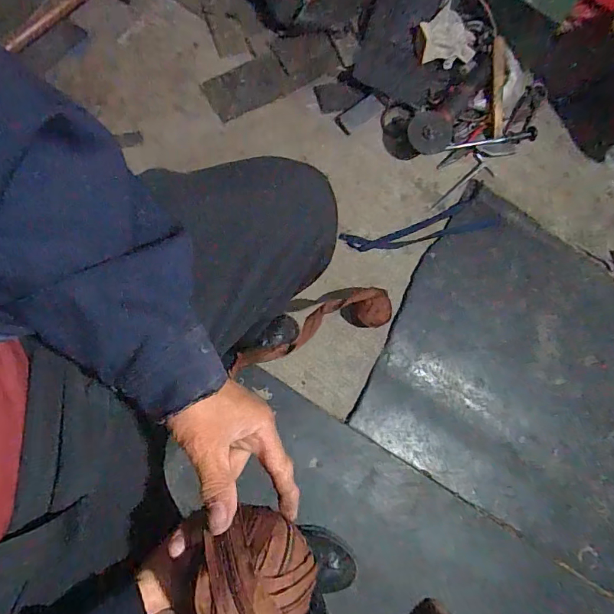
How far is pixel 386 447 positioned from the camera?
0.818 metres

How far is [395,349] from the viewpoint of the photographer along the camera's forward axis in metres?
0.865

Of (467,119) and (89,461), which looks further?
(467,119)

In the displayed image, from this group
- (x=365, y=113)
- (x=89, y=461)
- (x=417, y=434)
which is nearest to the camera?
(x=89, y=461)

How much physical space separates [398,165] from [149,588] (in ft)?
2.738

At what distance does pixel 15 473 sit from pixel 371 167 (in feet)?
2.618

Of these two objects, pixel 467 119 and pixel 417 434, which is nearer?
pixel 417 434

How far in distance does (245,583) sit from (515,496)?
2.316 feet

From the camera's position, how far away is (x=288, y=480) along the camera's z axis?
355mm

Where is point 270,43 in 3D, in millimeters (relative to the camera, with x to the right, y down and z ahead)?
(-76, -541, 896)

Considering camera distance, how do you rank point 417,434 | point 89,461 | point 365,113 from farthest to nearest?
point 365,113 → point 417,434 → point 89,461

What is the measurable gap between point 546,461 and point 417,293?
15.60 inches

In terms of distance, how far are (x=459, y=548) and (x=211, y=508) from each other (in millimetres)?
671

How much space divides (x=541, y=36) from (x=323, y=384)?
2.697ft

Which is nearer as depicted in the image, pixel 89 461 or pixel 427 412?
pixel 89 461

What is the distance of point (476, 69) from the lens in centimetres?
89.1

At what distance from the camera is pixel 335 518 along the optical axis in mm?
792

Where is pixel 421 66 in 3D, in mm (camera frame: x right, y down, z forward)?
(238, -498, 901)

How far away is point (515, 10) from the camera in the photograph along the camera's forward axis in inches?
33.74

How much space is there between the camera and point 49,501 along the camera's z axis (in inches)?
12.69

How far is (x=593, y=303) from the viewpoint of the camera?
0.892 metres

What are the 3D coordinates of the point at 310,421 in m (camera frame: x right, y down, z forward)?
(0.007, 0.212, 0.807)

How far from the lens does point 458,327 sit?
874mm
